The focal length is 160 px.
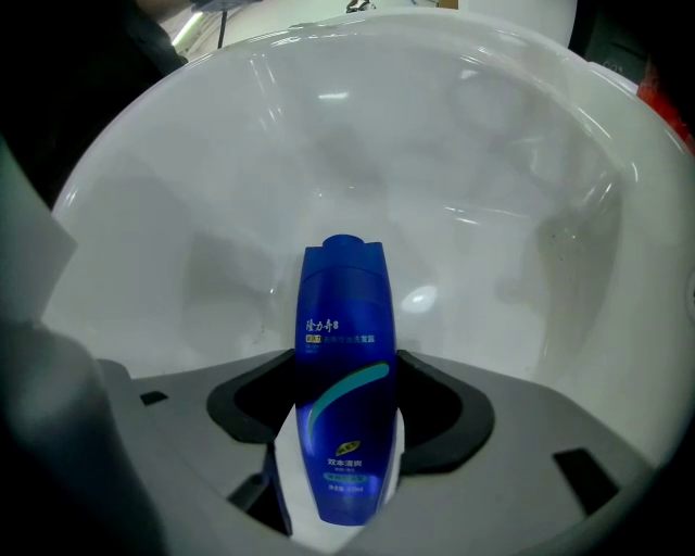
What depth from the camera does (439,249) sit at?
111mm

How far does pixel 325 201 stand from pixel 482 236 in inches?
5.00

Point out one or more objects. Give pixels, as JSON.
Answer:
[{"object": "sink basin", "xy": [489, 163]}]

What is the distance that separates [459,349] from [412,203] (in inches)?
4.45

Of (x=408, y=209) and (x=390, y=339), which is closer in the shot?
(x=390, y=339)

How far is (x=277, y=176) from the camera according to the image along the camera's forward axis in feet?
0.386

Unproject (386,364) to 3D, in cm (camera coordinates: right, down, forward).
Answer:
(2.0, 4.7, 8.0)

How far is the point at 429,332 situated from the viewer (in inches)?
4.16

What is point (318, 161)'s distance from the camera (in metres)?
0.117

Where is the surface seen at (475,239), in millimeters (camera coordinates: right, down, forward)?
(95, -26, 105)

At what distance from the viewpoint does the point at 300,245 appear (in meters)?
0.126

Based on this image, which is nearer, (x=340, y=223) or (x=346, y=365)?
(x=346, y=365)

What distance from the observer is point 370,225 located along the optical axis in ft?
0.398

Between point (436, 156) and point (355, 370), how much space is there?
14.1 cm

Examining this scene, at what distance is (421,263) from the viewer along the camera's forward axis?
112 mm

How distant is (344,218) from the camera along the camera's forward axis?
0.409ft

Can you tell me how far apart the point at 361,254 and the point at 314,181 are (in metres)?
0.077

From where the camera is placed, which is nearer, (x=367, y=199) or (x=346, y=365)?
(x=346, y=365)
